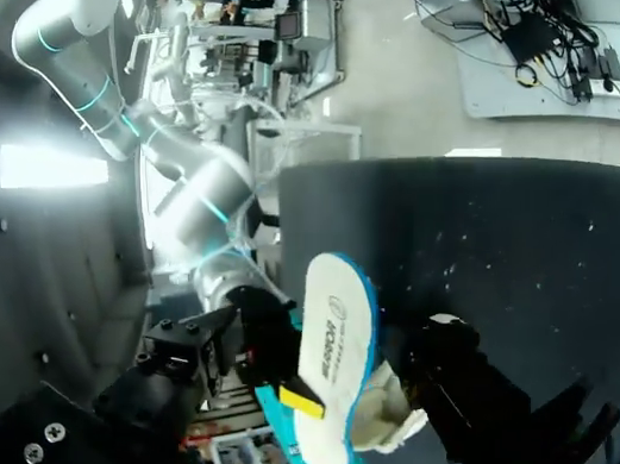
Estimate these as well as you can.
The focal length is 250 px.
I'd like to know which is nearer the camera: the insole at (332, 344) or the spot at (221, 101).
The insole at (332, 344).

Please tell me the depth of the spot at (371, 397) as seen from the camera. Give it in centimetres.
The spot at (371, 397) sits about 25.6 cm away.

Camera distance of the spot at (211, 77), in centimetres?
I'd say 299.5 cm.

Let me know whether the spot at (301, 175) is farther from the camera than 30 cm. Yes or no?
yes

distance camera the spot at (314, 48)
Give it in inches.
It's about 58.8 in away.

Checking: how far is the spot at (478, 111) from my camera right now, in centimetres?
The camera is 67.0 cm from the spot at (478, 111).

